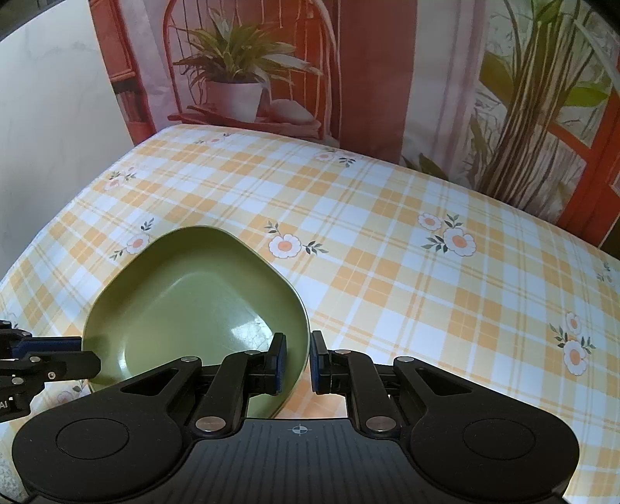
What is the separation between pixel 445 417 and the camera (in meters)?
0.055

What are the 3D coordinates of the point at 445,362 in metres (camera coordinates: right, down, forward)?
(0.115, 0.070, 0.194)

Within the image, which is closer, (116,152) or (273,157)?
(273,157)

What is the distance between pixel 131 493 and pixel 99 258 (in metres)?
0.332

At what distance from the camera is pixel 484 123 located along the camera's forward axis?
0.990 ft

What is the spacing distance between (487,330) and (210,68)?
24.58 inches

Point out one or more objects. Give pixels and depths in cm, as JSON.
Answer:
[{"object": "green plate", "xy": [194, 302], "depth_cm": 17.2}, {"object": "table", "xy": [388, 252], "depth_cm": 26.4}]

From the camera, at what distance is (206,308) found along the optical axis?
0.555 ft

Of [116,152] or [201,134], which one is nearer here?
[201,134]

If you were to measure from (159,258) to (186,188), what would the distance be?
206mm

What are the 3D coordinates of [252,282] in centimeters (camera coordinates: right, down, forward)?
(-2.6, 0.6, 16.8)

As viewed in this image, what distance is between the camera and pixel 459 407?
2.28 inches

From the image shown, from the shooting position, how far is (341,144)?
1.577 ft

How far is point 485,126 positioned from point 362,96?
19.4cm

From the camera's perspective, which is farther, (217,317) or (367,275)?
(367,275)

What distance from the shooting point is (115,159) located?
913 millimetres

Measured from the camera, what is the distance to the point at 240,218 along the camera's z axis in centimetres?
30.4

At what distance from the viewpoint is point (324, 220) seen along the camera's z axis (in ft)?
0.966
